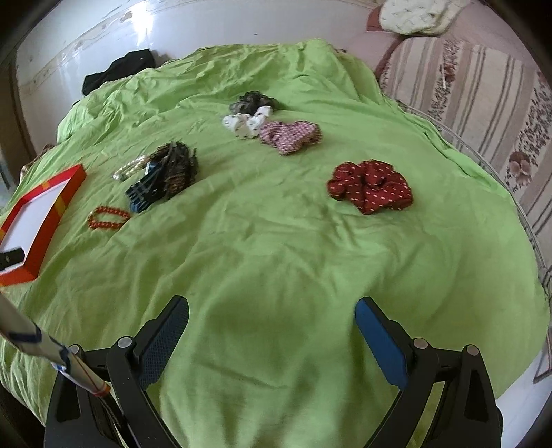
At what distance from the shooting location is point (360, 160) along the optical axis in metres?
0.27

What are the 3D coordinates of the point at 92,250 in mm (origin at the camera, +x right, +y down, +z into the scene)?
(-200, 14, 174)

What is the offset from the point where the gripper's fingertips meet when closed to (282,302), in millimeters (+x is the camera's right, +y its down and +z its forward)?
(6, 6, 8)

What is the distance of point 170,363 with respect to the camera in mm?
106

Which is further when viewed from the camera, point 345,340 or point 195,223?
point 195,223

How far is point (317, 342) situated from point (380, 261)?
0.08 m

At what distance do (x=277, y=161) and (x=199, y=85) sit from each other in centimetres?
41.7

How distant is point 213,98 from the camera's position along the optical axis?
45.8 centimetres

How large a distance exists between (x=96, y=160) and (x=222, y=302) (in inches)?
19.08

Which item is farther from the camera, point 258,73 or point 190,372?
point 258,73

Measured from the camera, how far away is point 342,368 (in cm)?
9.8

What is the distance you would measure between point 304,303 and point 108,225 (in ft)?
0.77

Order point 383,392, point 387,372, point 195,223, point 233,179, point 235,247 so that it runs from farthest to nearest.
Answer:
point 233,179, point 195,223, point 235,247, point 383,392, point 387,372

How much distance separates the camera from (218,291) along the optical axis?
145mm

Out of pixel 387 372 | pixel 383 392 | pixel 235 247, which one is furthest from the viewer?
pixel 235 247

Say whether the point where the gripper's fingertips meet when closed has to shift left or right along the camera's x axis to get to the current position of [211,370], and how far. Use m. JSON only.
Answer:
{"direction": "left", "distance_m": 0.037}

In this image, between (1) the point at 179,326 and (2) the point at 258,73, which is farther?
(2) the point at 258,73

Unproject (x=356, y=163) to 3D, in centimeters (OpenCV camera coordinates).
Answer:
(11.6, -10.1, 26.0)

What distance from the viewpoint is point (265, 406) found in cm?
9.0

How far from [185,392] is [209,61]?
69.8 cm

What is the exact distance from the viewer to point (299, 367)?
4.15 inches

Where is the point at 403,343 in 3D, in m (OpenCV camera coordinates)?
(0.053, 0.042, 0.065)

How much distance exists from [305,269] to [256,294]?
1.59 inches

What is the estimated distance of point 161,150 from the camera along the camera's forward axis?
0.28 metres

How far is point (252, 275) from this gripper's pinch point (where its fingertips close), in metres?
0.03

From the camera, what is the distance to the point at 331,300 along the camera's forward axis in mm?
137

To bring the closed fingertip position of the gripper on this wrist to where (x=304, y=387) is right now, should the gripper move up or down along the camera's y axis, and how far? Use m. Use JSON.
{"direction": "down", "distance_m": 0.047}
